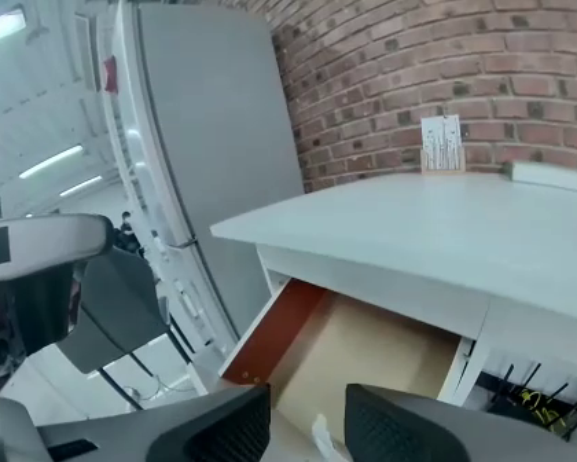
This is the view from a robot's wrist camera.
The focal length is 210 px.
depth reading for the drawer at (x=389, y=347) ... 25.5 cm
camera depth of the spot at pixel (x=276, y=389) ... 29.4 cm
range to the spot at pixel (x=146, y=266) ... 62.2 cm
